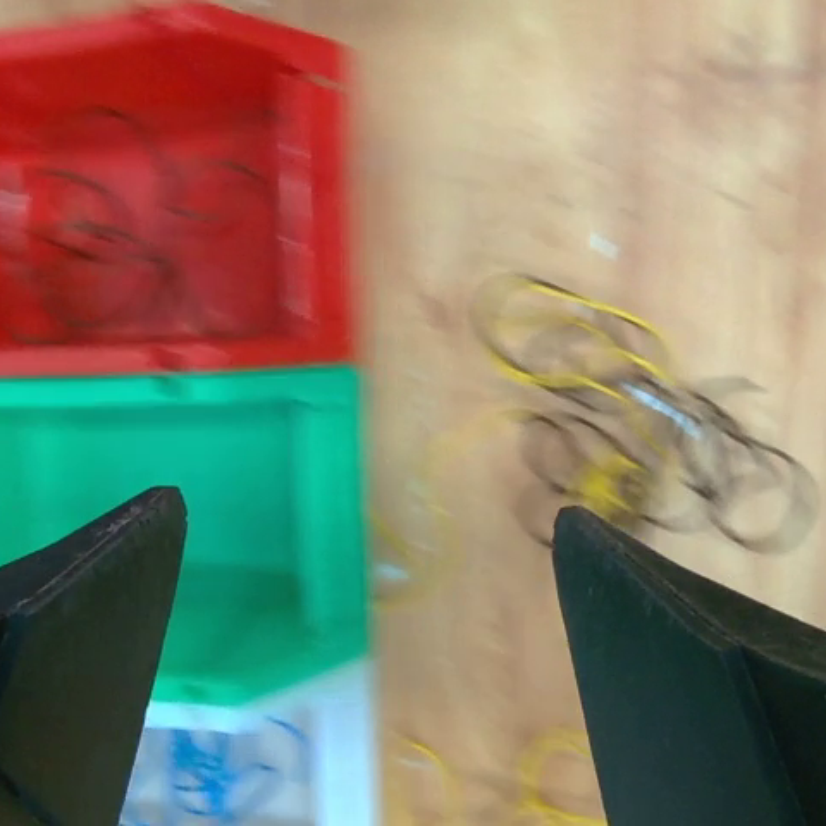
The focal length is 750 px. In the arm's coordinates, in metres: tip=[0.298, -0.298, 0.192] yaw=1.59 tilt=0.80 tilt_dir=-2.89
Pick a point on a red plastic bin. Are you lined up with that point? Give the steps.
Red plastic bin: pixel (100, 159)
Spot straight below the gripper: (465, 425)
Gap right in the image ≈ -0.164 m
Gap up in the image ≈ 0.114 m
Image right, in the arm's axes = (cos(yaw), sin(yaw)) = (cos(1.59), sin(1.59)) = (-0.019, 1.000)
Image up, in the arm's axes = (-sin(yaw), cos(yaw)) = (-1.000, -0.019)
Move = gap right × image right + gap up × image up = -0.164 × (-0.019, 1.000) + 0.114 × (-1.000, -0.019) = (-0.111, -0.166) m
Target = tip + move = (0.298, -0.298) + (-0.111, -0.166) = (0.187, -0.464) m
Length of the move = √((-0.111)² + (-0.166)²) = 0.200 m
Lined up (within 0.02 m)? 0.200 ≥ 0.02, so no
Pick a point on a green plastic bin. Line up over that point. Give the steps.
Green plastic bin: pixel (19, 455)
Spot straight below the gripper: (465, 425)
Gap right in the image ≈ -0.205 m
Gap up in the image ≈ -0.021 m
Image right, in the arm's axes = (cos(yaw), sin(yaw)) = (cos(1.59), sin(1.59)) = (-0.019, 1.000)
Image up, in the arm's axes = (-sin(yaw), cos(yaw)) = (-1.000, -0.019)
Move = gap right × image right + gap up × image up = -0.205 × (-0.019, 1.000) + (-0.021) × (-1.000, -0.019) = (0.025, -0.205) m
Target = tip + move = (0.298, -0.298) + (0.025, -0.205) = (0.323, -0.503) m
Length of the move = √(0.025² + (-0.205)²) = 0.207 m
Lined up before the move (within 0.02 m)? 0.207 ≥ 0.02, so no
